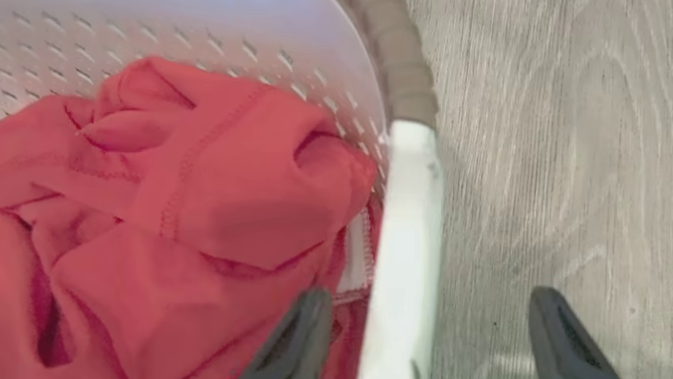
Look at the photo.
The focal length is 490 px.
Operator: How far away does the surface at column 622, row 56 sit from the point where this was shot? Write numbers in words.
Robot: twenty-five centimetres
Operator: Find the distance between the surface at column 213, row 181 and the camera. Write numbers in words.
Robot: sixteen centimetres
Operator: Is the surface at column 125, row 286 in front of the surface at column 599, row 268, as seen from the camera? True or false?
Robot: true
Operator: What's the depth of the surface at column 281, row 199 in this frame? Write numbers in words.
Robot: sixteen centimetres
